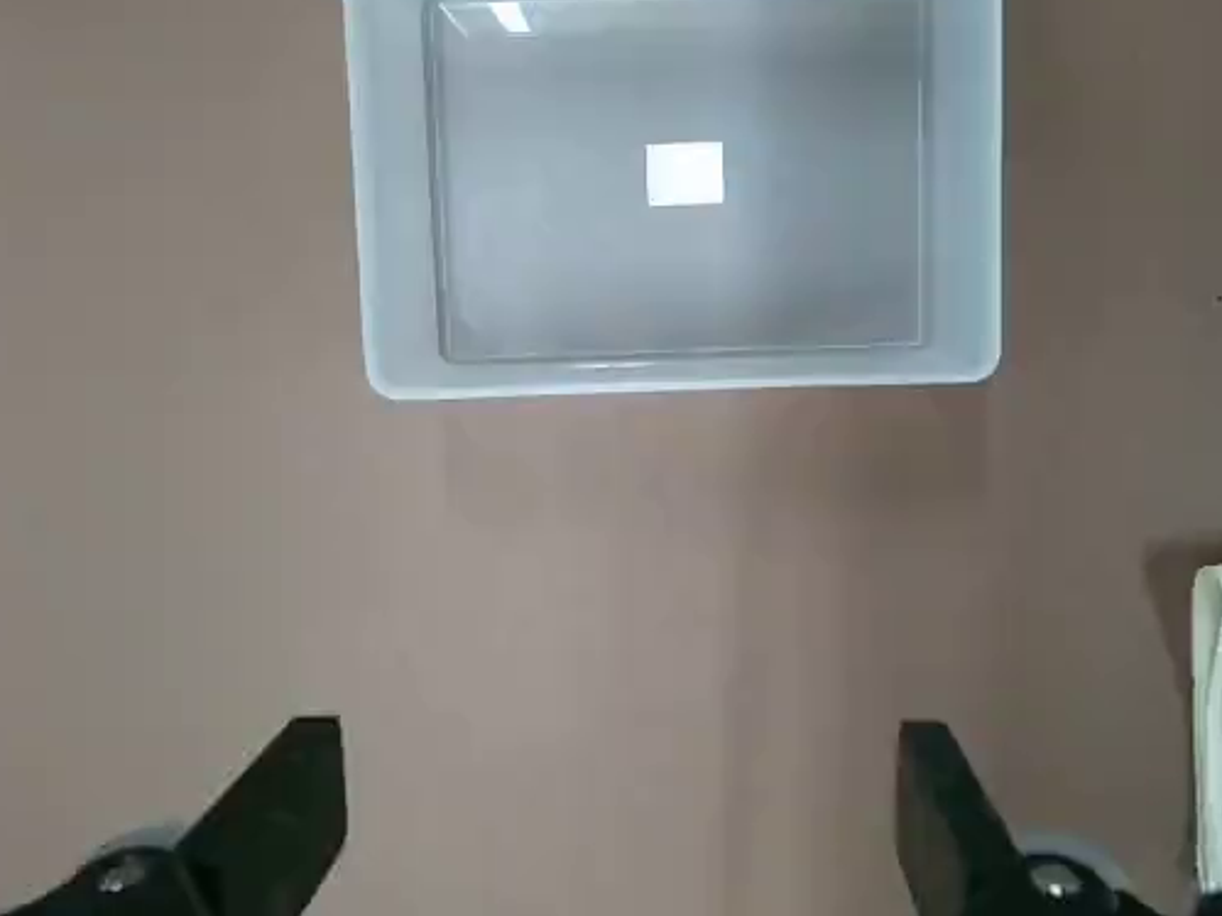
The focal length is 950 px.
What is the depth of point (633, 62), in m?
0.563
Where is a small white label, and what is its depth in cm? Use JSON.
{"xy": [684, 172], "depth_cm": 57.0}
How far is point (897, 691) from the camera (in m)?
0.599
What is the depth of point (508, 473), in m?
0.589
